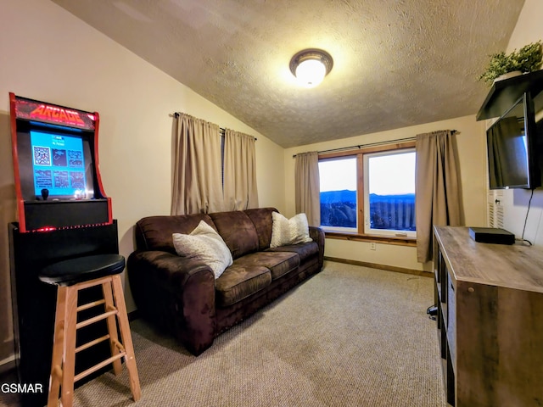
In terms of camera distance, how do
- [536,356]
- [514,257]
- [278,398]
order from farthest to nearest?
[278,398] → [514,257] → [536,356]

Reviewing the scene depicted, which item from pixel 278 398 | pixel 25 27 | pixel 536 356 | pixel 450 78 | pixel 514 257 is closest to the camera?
pixel 536 356

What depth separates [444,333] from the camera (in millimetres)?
1489

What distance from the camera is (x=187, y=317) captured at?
151cm

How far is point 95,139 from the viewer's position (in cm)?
150

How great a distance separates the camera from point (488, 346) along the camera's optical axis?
0.77m

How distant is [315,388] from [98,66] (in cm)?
301

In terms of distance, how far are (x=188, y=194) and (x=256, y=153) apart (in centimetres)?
145

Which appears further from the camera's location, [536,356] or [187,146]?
[187,146]

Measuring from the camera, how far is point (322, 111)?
2.88 m

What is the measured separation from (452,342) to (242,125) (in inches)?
128

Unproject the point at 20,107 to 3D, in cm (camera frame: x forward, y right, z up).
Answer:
(121, -142, 54)

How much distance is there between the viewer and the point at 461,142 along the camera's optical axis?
2.75 metres

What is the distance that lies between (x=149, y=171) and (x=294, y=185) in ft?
8.46

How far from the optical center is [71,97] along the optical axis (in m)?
1.76

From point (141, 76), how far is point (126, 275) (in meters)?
1.99

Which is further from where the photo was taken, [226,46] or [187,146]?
[187,146]

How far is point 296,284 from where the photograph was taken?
8.93 feet

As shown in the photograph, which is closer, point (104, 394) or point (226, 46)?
point (104, 394)

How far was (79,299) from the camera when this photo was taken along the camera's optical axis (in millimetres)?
1341

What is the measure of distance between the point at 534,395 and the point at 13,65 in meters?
3.23

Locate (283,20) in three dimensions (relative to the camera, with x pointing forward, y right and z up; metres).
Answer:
(1.69, 0.10, 1.44)

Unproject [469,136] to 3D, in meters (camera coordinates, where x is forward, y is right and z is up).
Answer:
(2.70, 2.49, 0.85)
